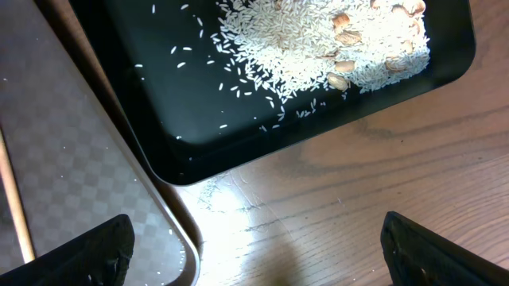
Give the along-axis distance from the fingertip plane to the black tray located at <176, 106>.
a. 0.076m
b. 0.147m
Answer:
b. 0.147m
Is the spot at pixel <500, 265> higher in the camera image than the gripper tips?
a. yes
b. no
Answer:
b. no
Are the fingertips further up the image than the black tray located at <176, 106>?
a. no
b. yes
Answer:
a. no
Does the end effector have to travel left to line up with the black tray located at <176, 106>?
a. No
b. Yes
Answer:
b. Yes
